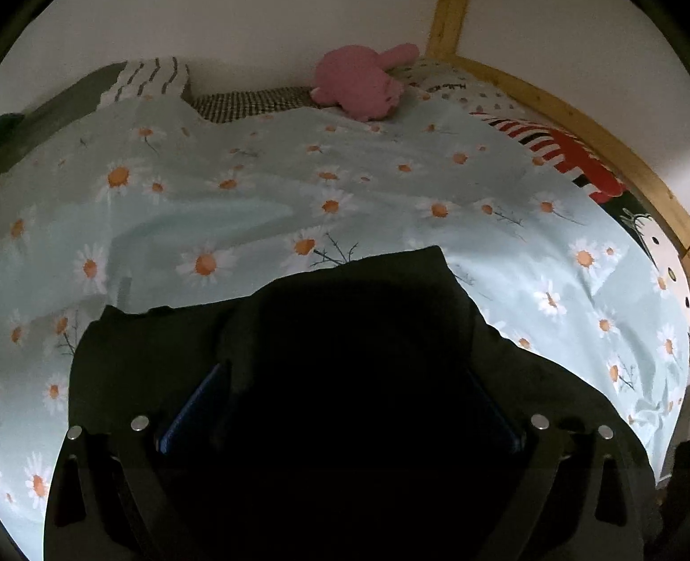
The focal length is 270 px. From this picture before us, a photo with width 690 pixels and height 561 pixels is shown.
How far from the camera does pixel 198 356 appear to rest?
4.90 inches

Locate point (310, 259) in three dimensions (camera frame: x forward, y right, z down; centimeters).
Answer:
(25.3, -3.2, -2.0)

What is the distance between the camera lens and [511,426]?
0.061 m

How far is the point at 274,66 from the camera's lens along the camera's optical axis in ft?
2.231

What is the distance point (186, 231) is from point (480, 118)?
592mm

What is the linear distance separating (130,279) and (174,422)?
0.215 metres

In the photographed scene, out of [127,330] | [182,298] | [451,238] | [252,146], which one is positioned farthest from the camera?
[252,146]

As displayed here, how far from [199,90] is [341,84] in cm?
51.8

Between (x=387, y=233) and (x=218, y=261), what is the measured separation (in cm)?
17.5

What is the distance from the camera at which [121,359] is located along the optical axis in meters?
0.116

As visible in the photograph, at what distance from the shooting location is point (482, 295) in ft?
0.844

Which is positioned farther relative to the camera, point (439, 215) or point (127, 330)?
point (439, 215)

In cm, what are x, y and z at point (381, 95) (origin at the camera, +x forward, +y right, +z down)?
(50.2, 8.2, -40.9)

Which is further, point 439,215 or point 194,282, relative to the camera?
point 439,215

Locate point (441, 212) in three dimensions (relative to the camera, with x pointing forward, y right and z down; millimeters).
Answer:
(328, 123, -87)

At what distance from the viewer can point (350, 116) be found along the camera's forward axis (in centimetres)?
53.2

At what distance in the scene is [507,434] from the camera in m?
0.059

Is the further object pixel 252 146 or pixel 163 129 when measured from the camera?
pixel 252 146

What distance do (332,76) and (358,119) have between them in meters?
0.121

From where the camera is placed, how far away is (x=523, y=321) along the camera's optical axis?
24.3 centimetres

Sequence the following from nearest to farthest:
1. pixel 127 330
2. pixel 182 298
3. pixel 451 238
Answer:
1. pixel 127 330
2. pixel 182 298
3. pixel 451 238

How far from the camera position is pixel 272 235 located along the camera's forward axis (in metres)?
0.261

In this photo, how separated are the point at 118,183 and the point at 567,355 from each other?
0.496m
